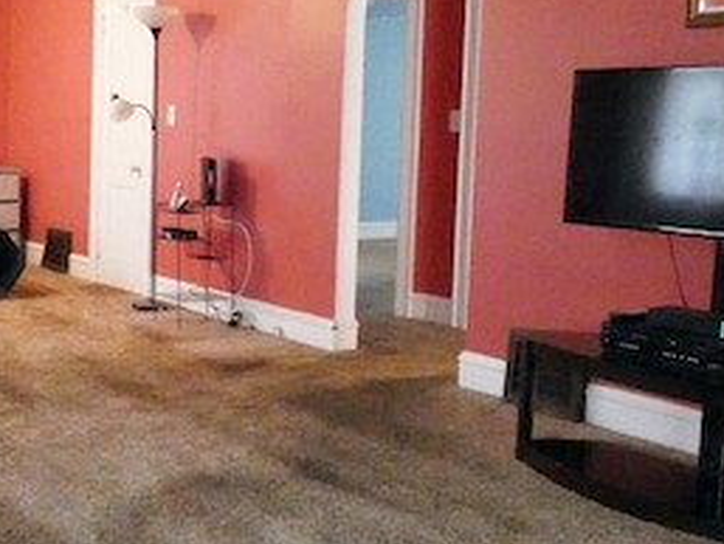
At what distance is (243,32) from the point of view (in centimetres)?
555

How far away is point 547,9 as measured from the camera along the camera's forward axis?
13.7 ft

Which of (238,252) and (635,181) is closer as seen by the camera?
(635,181)

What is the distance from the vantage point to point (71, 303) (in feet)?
19.6

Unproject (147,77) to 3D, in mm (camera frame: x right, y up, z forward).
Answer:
(-1375, 1248, 6239)

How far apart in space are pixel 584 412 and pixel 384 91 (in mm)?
6512

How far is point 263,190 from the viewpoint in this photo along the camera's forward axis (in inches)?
218

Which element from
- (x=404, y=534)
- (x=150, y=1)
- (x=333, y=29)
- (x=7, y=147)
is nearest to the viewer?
(x=404, y=534)

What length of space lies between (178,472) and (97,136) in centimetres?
407

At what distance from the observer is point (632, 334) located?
3301 millimetres

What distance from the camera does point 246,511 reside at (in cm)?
298

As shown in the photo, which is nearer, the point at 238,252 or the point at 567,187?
the point at 567,187

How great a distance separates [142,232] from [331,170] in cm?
179

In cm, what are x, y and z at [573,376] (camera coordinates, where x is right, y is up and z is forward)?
(81, -40, 421)

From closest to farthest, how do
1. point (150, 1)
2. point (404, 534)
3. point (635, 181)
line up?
point (404, 534) < point (635, 181) < point (150, 1)

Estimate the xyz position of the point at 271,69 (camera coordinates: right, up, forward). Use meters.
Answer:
(-0.50, 1.11, 5.40)

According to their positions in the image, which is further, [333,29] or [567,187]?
[333,29]

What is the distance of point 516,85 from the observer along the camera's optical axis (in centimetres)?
431

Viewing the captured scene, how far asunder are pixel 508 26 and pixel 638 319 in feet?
5.03

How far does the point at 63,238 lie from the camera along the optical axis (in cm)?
711

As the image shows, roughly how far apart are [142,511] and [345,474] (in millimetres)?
741

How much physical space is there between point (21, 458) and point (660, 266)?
2401 millimetres

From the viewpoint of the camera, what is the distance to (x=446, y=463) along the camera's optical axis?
11.7 ft
